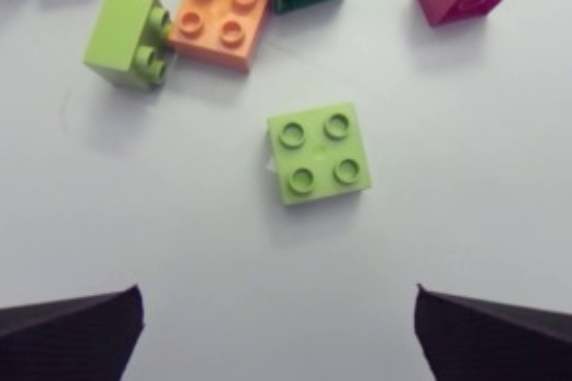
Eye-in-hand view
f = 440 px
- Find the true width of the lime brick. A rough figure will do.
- 3 cm
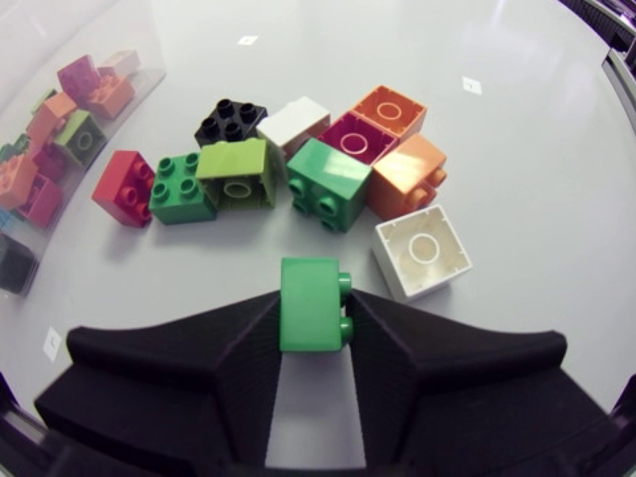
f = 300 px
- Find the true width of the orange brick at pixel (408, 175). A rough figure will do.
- 3 cm
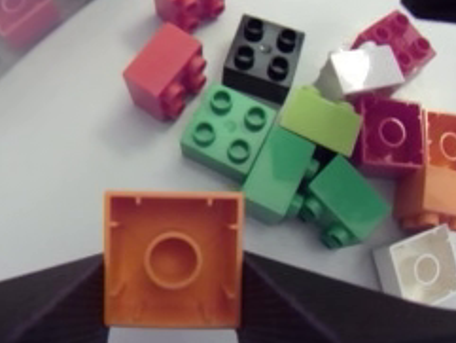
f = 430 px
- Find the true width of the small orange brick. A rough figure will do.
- 3 cm
